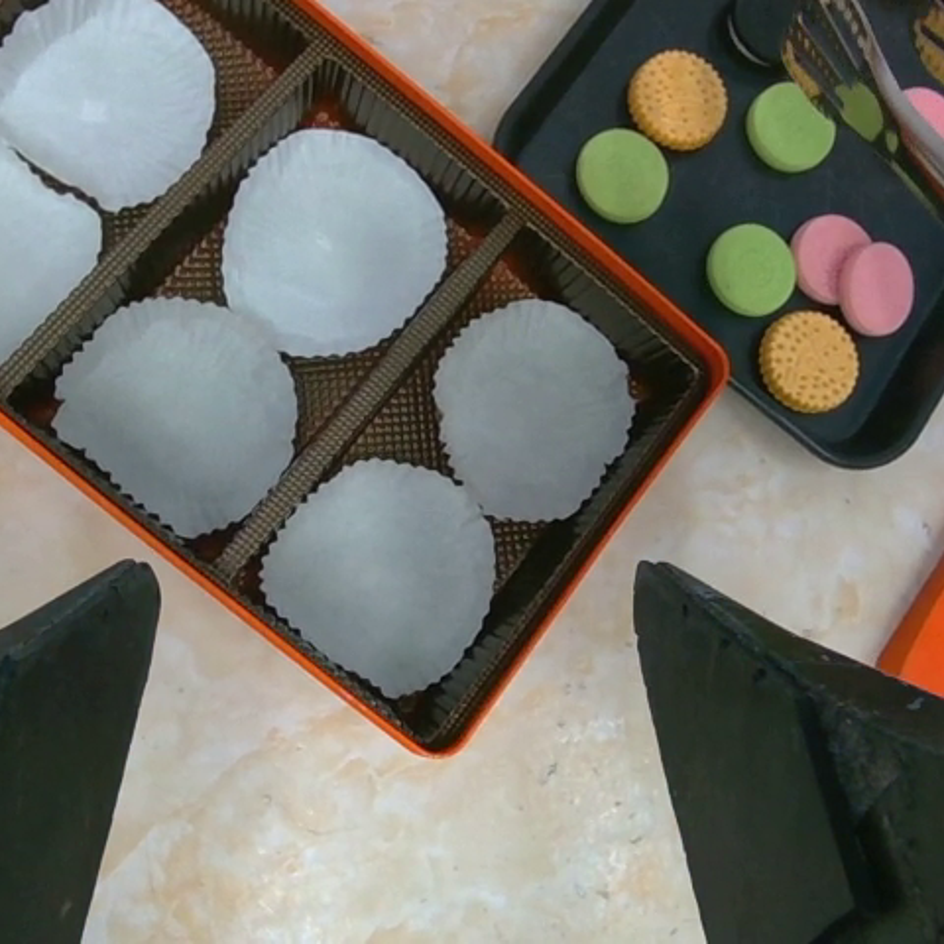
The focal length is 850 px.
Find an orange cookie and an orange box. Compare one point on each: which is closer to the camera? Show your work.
Orange cookie: at (675, 93), depth ≈ 40.3 cm
Orange box: at (305, 77), depth ≈ 34.1 cm
Comparison: 34.1 < 40.3
Answer: orange box
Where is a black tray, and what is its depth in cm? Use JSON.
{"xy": [728, 191], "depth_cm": 41.3}
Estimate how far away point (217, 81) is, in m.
0.371
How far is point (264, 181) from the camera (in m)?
0.359
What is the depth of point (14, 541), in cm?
34.3
